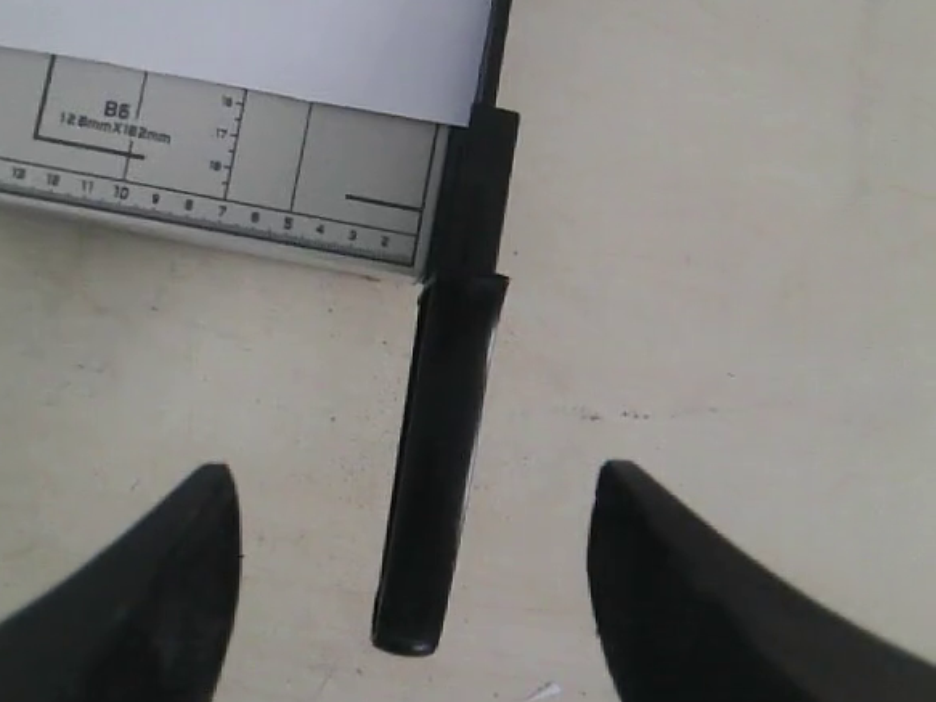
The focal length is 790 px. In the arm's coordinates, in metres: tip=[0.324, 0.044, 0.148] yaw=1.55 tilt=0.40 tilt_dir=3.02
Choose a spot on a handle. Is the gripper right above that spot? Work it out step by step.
Handle: at (439, 437)
Where the gripper would land: (388, 416)
Gap right in the picture ≈ 0.010 m
Gap up in the picture ≈ 0.003 m
Picture right, in the arm's axes = (cos(yaw), sin(yaw)) = (cos(1.55), sin(1.55)) = (0.021, 1.000)
Picture up, in the arm's axes = (-sin(yaw), cos(yaw)) = (-1.000, 0.021)
Move = gap right × picture right + gap up × picture up = 0.010 × (0.021, 1.000) + 0.003 × (-1.000, 0.021) = (-0.003, 0.010) m
Goal = tip + move = (0.324, 0.044) + (-0.003, 0.010) = (0.321, 0.054) m
Distance to move = √((-0.003)² + 0.010²) = 0.010 m
Lined up (within 0.02 m)? 0.010 < 0.02, so yes
